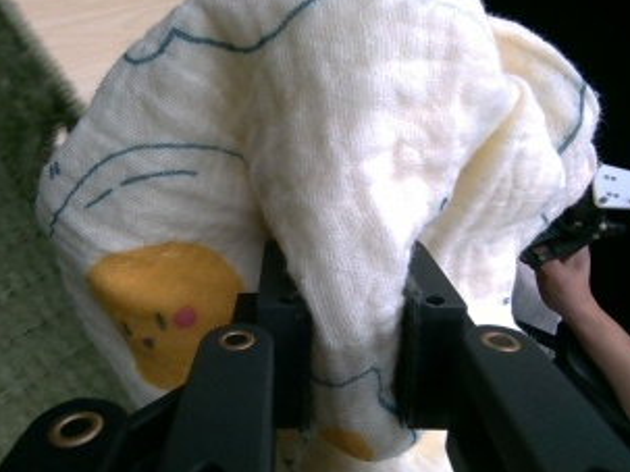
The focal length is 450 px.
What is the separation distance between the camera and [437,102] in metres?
0.085

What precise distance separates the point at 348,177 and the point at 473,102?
30 mm

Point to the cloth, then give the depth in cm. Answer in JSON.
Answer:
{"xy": [317, 169], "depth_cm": 8.1}

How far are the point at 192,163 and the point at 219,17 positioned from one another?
30 millimetres

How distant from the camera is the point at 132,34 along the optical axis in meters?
0.357

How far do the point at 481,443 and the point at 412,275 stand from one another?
31 mm

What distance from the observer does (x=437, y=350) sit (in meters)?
0.078

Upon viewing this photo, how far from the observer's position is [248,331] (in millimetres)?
74

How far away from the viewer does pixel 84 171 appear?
4.05 inches

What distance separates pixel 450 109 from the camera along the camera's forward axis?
87 mm

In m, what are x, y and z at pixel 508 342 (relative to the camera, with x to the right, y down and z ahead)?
(0.031, 0.017, 0.074)

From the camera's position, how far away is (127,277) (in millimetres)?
98

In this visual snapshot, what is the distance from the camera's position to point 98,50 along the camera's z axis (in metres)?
0.333

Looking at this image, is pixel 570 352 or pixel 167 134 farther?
pixel 570 352

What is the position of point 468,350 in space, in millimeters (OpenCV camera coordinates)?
(24, 18, 71)

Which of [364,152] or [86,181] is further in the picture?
[86,181]

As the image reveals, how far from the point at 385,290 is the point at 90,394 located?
0.784 ft
